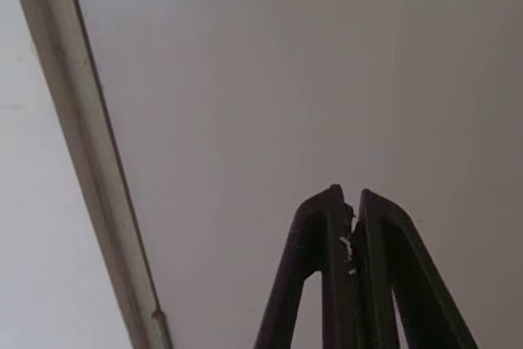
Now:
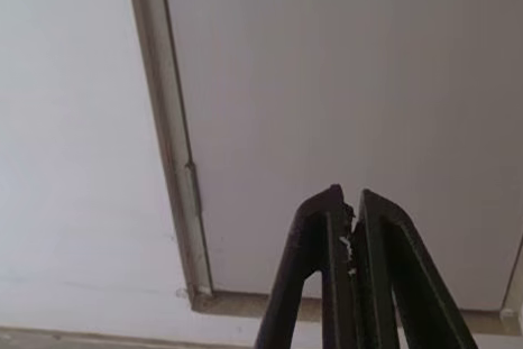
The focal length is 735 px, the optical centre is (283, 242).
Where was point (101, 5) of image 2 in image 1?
[31, 156]
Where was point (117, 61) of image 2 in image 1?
[57, 215]
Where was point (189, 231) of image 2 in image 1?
out of view
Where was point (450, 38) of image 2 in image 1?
[475, 185]
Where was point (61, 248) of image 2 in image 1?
out of view
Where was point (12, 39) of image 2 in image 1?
out of view
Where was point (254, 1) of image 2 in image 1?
[225, 146]
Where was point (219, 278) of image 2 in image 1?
out of view
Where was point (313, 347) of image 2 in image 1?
out of view
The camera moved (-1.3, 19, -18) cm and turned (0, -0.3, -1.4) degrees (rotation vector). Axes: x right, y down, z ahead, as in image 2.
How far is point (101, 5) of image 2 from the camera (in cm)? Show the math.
Same point in image 1: (31, 156)
Lens distortion: small
Corrected for the turn = (31, 156) rotated by (0, 0.3, 1.4) degrees = (37, 150)
Disparity in y = 150 − 5 = 145 px
Pixels from centre = 150 − 242 = -92 px
Depth = (focal length × move down − pixels from centre × move ahead) / disparity = (735 × 19 − (-92) × (-18)) / 145 = (13965 − 1656) / 145 = 12309 / 145 = 84.9 cm
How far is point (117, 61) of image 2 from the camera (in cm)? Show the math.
Same point in image 1: (57, 215)
Lens distortion: small
Corrected for the turn = (57, 215) rotated by (0, 0.3, 1.4) degrees = (62, 210)
Disparity in y = 210 − 61 = 149 px
Pixels from centre = 210 − 242 = -32 px
Depth = (focal length × move down − pixels from centre × move ahead) / disparity = (735 × 19 − (-32) × (-18)) / 149 = (13965 − 576) / 149 = 13389 / 149 = 89.9 cm
